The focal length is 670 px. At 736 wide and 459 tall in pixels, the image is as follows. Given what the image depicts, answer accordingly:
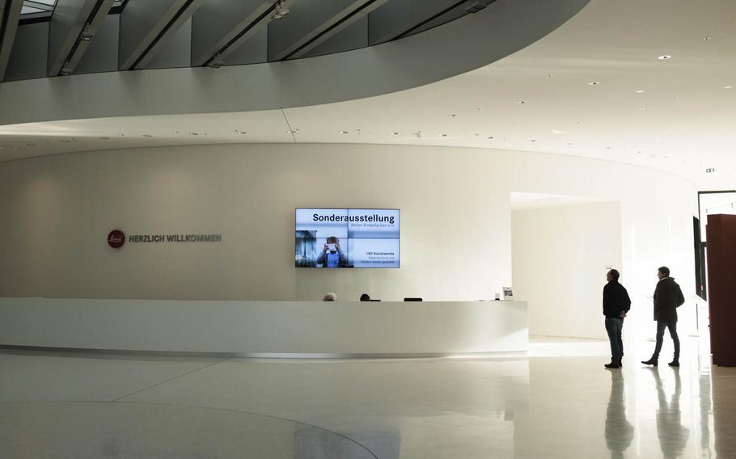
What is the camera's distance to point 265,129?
12430 millimetres

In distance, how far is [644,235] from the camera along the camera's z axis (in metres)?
15.6

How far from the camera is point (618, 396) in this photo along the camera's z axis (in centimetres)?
739

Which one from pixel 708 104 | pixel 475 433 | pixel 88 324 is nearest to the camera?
pixel 475 433

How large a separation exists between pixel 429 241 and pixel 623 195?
16.6ft

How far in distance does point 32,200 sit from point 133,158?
2.68 meters

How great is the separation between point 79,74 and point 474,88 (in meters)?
7.01

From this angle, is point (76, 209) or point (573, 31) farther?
point (76, 209)

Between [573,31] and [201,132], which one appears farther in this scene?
[201,132]

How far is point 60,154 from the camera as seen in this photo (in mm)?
14641

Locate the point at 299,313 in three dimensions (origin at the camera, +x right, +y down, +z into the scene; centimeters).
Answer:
(-116, 142, 1131)

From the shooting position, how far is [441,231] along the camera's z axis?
13750mm

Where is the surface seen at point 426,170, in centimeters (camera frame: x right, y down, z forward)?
(122, -122, 1383)

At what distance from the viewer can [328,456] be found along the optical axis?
4.66m

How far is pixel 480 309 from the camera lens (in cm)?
1179

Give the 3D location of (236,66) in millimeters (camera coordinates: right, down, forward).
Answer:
(-2209, -2739, 11211)

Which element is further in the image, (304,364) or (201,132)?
(201,132)

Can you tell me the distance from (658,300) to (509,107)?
366cm

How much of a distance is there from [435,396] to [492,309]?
15.5ft

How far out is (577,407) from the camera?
6.68m

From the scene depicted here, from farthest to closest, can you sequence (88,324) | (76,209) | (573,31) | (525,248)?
(525,248)
(76,209)
(88,324)
(573,31)

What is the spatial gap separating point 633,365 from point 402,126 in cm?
553

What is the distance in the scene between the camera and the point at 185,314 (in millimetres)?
11539
